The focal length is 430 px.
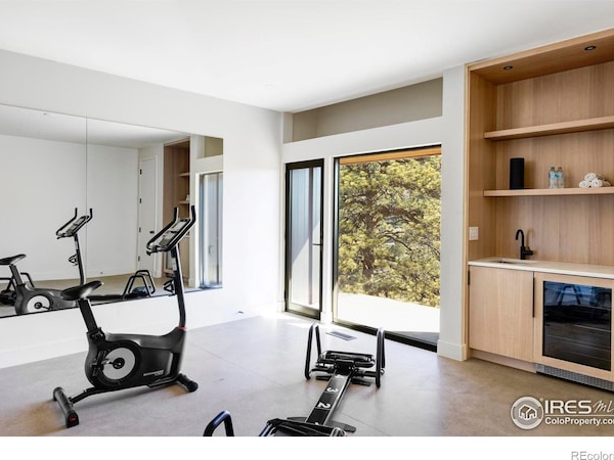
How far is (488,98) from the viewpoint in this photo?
4.13m

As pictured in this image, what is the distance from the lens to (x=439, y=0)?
2.72m

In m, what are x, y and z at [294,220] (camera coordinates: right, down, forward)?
(-0.17, -0.13, 5.76)

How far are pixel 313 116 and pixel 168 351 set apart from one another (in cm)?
389

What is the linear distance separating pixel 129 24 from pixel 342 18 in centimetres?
153

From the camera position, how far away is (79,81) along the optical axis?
4.02 meters

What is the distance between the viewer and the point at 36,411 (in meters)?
2.89

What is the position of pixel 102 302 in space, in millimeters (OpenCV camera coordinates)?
(-2054, 726, 4330)

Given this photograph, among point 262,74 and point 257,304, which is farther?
point 257,304

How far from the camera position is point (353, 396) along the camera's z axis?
3147 millimetres

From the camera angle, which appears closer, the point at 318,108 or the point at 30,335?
the point at 30,335

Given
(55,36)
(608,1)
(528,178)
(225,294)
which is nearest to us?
(608,1)

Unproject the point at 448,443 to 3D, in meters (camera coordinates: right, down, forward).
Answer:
(0.77, 1.16, 2.32)

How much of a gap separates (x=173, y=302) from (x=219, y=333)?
2.07 feet

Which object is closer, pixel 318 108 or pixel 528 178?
pixel 528 178

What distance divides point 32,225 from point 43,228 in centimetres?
10

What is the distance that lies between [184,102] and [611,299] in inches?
172

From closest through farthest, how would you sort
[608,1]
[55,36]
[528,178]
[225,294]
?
[608,1] → [55,36] → [528,178] → [225,294]

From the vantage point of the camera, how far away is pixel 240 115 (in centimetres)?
531

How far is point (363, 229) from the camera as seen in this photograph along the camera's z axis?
265 inches

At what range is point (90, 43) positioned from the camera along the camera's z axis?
345 cm

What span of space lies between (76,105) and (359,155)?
2.97 meters

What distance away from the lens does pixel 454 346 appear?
13.0 ft
